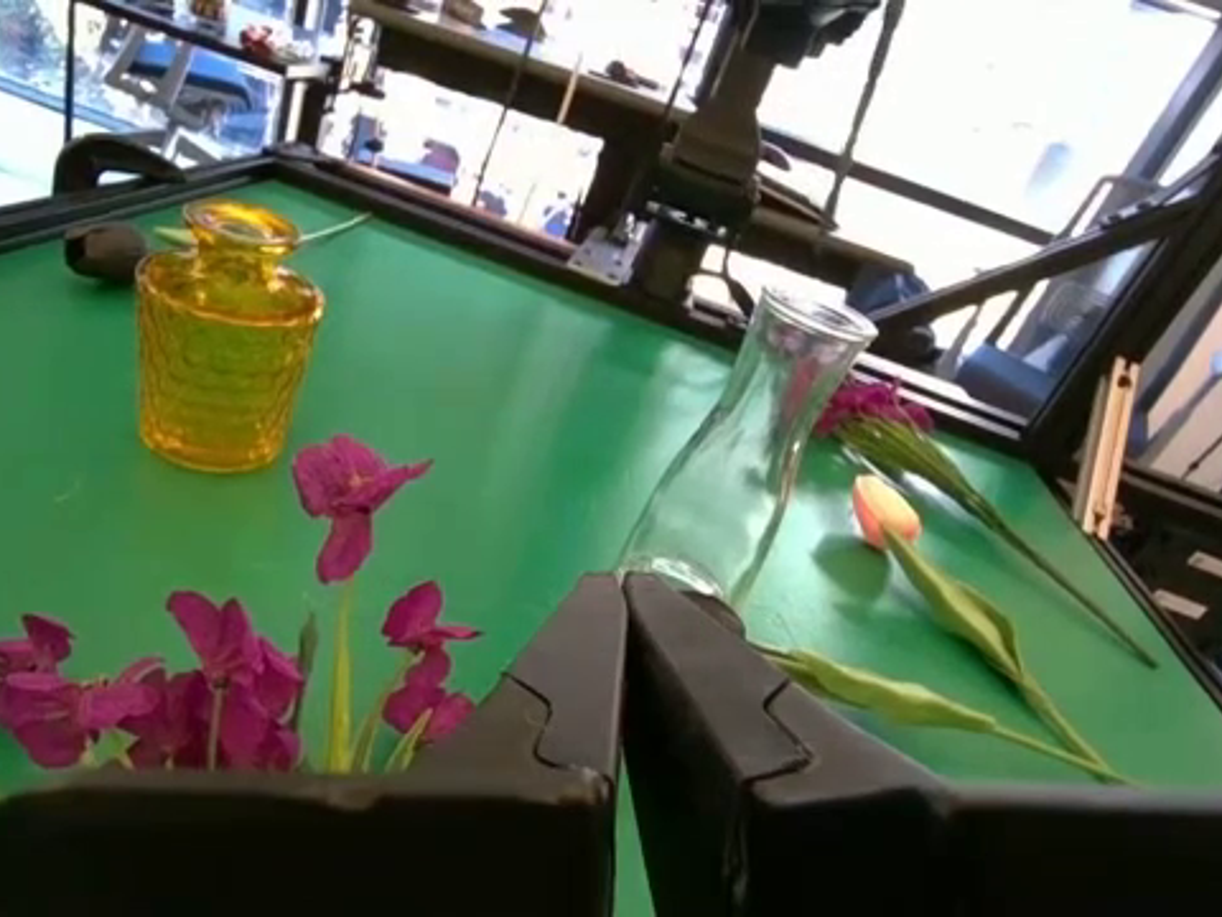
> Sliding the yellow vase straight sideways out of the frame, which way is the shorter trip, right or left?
left
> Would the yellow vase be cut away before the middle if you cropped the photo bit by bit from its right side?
no
